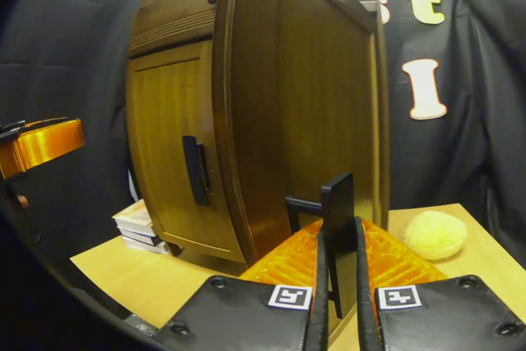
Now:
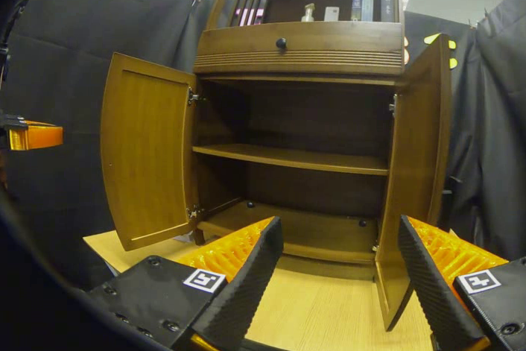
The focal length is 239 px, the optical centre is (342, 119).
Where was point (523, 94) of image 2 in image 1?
[525, 44]
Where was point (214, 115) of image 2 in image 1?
hidden
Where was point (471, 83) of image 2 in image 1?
[462, 38]
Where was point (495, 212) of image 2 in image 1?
[508, 181]
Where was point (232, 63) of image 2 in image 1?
[165, 35]
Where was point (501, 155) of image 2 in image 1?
[508, 116]
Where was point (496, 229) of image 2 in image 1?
[512, 202]
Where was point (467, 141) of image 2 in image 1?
[466, 103]
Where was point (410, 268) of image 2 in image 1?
on the gripper
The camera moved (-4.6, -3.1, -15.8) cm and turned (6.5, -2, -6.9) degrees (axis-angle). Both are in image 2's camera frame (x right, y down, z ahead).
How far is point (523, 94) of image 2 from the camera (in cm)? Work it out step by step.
Match in image 1: (525, 44)
Lens distortion: too large to triangulate
Estimated depth ≈ 83.1 cm
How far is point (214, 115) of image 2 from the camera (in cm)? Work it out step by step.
Match in image 1: hidden, so can't triangulate
Estimated depth ≈ 67.5 cm
